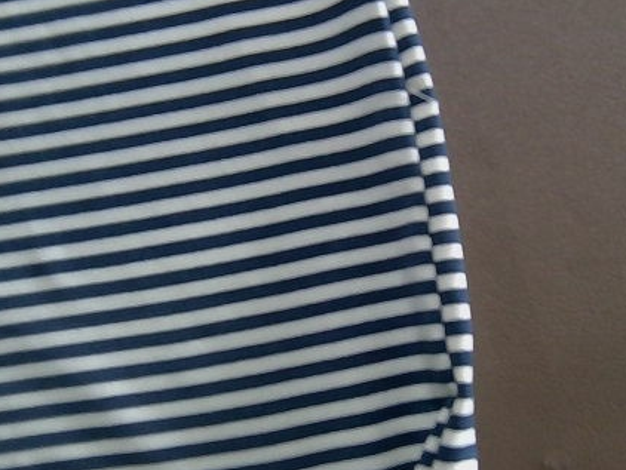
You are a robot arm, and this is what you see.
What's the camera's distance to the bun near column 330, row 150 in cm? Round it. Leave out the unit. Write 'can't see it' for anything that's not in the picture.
can't see it

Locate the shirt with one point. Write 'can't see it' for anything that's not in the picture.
column 144, row 298

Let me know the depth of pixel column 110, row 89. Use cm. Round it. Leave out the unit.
18

